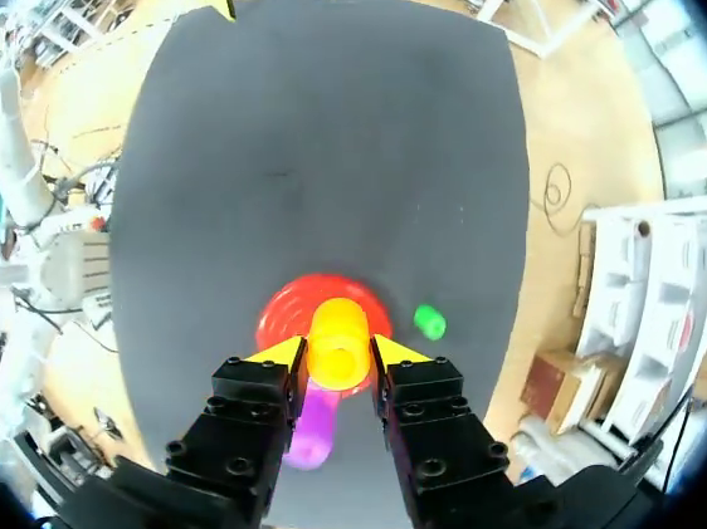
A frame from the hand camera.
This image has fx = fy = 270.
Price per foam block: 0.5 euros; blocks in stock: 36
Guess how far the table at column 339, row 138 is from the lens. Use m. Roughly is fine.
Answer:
The camera is 0.31 metres from the table at column 339, row 138.
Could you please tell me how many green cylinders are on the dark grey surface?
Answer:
Just one.
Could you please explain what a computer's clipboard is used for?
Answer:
A clipboard temporarily holds copied or cut data so that it can be pasted elsewhere.
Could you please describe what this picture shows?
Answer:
A black gripper with yellow tips holds a yellow cylinder above a dark grey surface, with a red round object, a purple cylinder and a small green cylinder nearby.
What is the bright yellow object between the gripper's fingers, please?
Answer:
A yellow cylinder.
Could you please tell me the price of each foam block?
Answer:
Each foam block costs 0.5 euros.
